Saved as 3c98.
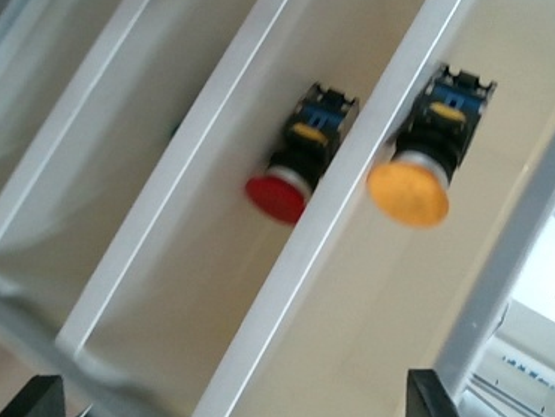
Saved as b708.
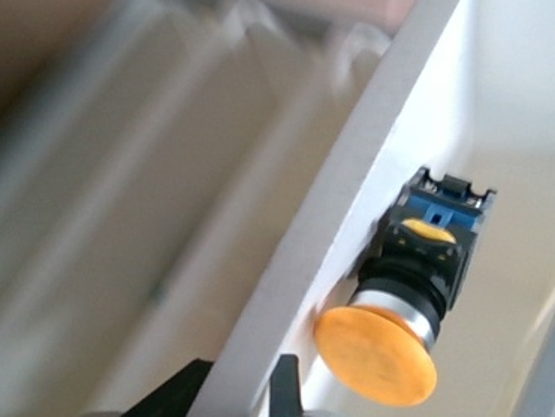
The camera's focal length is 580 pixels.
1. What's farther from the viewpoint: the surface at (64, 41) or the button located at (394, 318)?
the surface at (64, 41)
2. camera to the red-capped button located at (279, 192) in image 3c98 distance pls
Close to 30.9cm.
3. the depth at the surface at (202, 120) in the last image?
29.7cm or so.
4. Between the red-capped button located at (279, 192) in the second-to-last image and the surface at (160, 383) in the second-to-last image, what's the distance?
Around 11.3cm.
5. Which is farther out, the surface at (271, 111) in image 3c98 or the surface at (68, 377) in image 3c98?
The surface at (271, 111) in image 3c98 is deeper.
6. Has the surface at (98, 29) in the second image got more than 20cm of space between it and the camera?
yes
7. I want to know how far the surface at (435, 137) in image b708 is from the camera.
I'd estimate 24.1cm.
